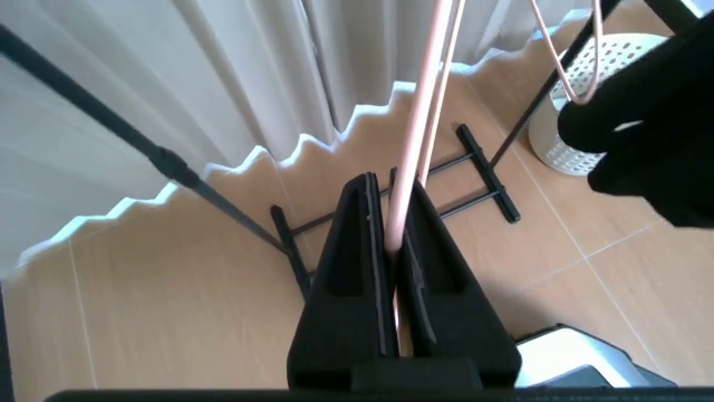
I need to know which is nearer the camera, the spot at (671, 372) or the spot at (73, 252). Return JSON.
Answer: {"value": "spot at (671, 372)"}
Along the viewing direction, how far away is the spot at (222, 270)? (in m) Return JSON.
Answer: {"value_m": 1.30}
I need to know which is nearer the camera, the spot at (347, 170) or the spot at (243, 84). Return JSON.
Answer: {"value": "spot at (243, 84)"}
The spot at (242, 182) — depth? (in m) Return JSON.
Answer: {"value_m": 1.40}
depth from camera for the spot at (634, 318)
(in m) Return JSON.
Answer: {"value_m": 1.15}
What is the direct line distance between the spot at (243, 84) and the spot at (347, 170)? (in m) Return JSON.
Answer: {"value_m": 0.54}
